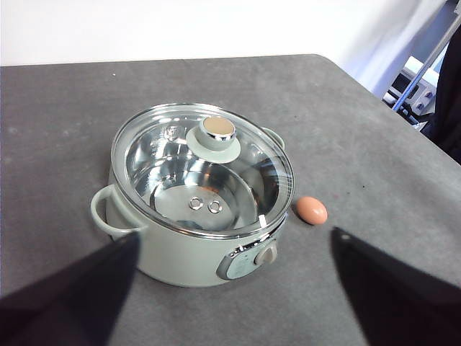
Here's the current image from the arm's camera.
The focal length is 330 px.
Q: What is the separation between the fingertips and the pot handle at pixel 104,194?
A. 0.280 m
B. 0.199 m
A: A.
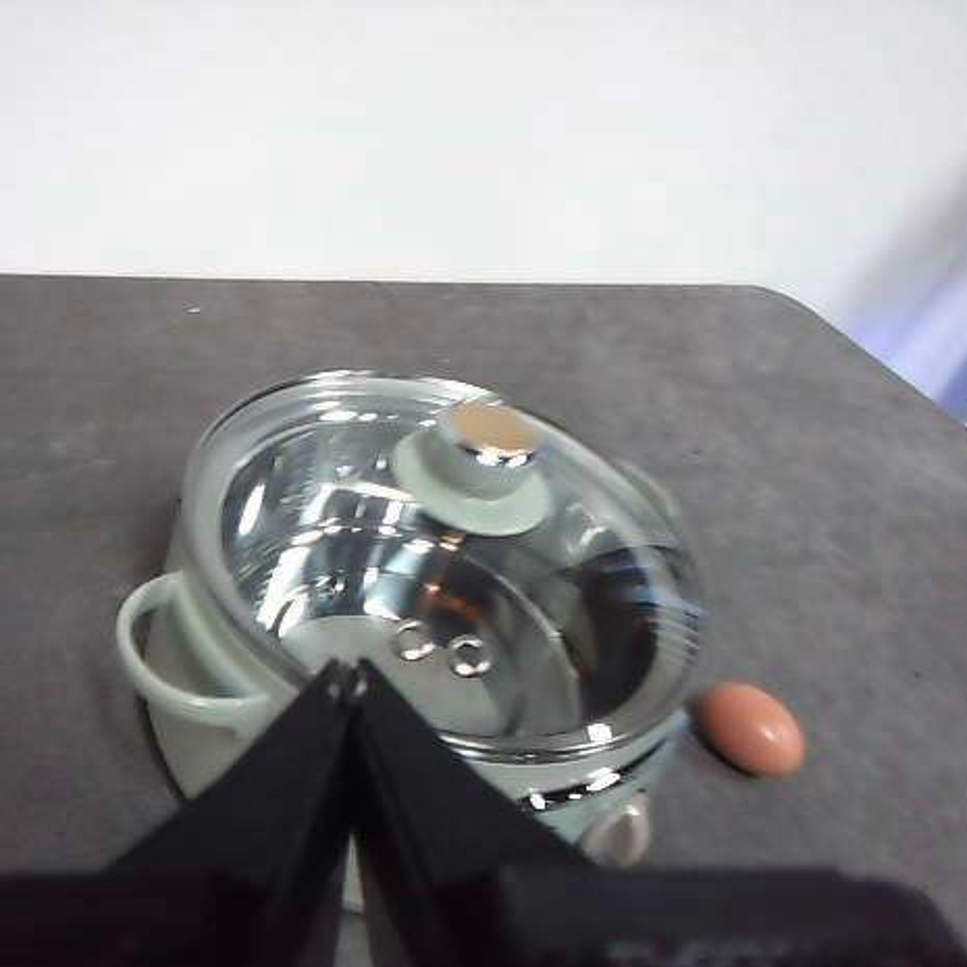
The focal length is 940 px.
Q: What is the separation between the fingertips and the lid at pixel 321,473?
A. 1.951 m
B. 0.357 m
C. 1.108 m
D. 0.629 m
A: B.
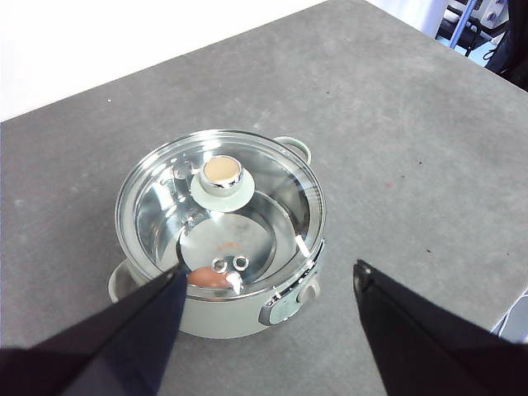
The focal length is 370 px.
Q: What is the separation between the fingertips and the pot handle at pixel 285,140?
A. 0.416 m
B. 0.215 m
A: A.
